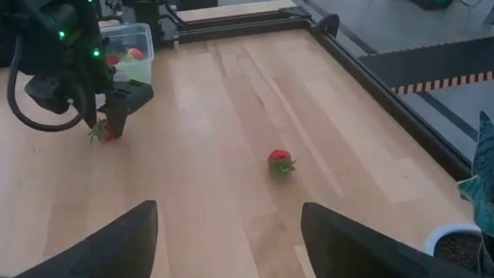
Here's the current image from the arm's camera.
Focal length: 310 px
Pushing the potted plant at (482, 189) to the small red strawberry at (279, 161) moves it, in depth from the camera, farther
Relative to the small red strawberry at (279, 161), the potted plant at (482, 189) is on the right in the image.
